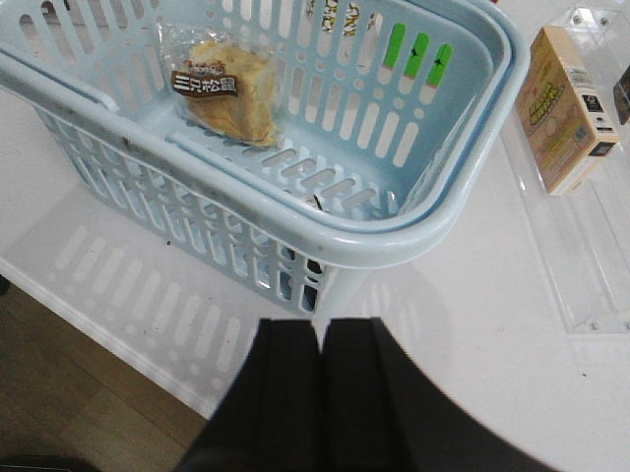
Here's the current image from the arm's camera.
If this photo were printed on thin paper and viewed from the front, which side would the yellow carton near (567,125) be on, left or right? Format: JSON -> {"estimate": "right"}
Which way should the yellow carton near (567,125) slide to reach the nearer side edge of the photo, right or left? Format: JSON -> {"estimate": "right"}
